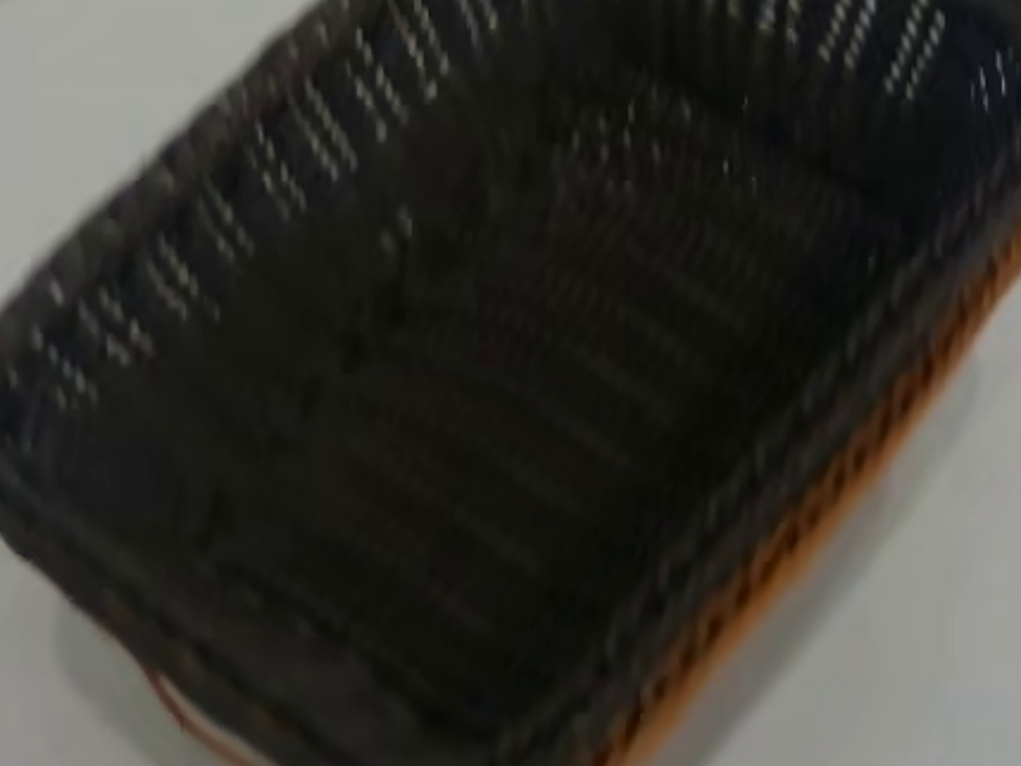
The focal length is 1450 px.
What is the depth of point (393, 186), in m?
0.522
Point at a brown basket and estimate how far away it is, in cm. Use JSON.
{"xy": [674, 679], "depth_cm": 39.6}
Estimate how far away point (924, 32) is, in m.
0.488
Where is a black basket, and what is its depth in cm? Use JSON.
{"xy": [522, 358], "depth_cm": 52.4}
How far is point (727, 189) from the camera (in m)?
0.565
